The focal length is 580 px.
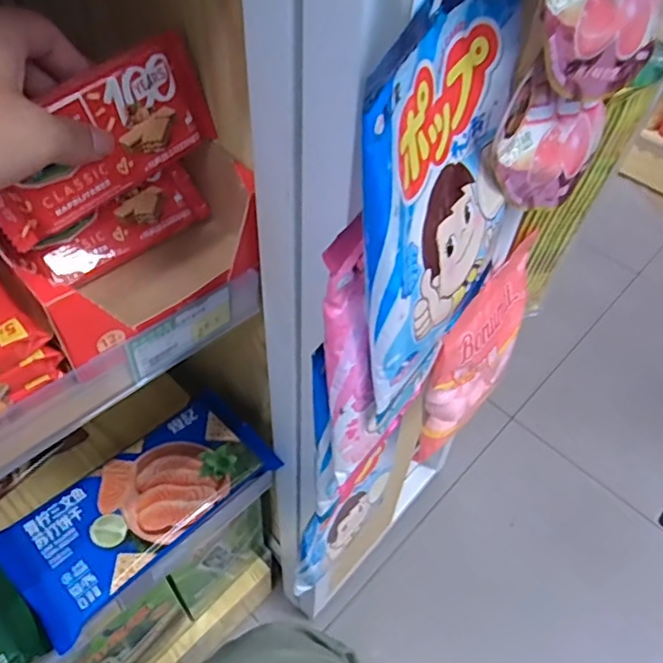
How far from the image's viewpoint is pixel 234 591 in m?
0.807

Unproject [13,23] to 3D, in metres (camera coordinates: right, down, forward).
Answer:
(-0.134, -0.130, 0.245)

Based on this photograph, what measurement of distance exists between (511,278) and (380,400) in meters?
0.223

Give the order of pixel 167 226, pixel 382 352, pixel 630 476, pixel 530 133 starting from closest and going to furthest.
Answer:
pixel 382 352 → pixel 530 133 → pixel 167 226 → pixel 630 476

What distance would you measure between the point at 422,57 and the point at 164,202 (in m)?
0.214

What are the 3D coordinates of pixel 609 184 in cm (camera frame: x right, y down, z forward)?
(86.6, -45.8, 176.9)

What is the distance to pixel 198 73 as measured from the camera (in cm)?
32.4

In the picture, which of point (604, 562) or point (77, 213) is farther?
point (604, 562)

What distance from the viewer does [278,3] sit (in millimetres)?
225

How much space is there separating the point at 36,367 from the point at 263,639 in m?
0.396

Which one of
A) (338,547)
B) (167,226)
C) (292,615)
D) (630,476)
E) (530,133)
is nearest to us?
(530,133)

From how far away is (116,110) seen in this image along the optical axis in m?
0.300

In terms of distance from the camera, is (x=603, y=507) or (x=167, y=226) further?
(x=603, y=507)

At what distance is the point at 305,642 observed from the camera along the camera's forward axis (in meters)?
0.574

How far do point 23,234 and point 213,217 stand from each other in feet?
0.415

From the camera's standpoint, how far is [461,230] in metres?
0.286

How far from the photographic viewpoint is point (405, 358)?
0.930 ft

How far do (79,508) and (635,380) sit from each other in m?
1.270

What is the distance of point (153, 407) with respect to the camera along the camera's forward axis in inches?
23.92

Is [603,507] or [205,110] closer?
[205,110]

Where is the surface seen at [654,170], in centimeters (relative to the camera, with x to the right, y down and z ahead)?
(97.5, -48.8, 170.9)

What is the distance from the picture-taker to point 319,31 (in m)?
0.220

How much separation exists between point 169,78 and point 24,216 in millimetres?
104
